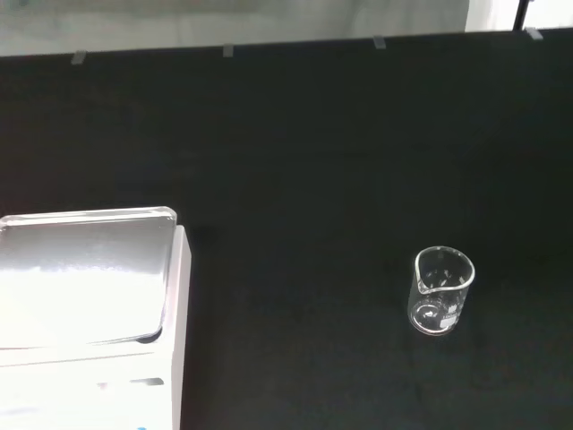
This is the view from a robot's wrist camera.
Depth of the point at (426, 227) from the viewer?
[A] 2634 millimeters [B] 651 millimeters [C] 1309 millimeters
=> B
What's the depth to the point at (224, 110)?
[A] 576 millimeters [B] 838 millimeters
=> B
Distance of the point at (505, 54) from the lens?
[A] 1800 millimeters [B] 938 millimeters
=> B
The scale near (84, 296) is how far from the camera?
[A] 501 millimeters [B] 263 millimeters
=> A
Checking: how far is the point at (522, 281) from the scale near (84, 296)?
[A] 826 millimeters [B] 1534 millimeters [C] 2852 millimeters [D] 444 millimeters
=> D
